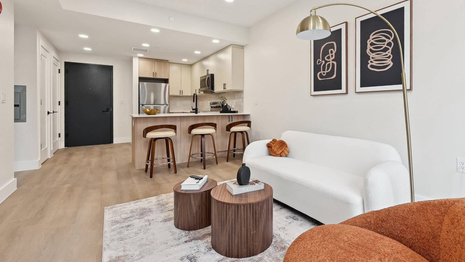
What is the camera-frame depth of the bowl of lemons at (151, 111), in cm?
407.0
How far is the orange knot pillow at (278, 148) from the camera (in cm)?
309.2
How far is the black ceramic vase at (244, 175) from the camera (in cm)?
182.8
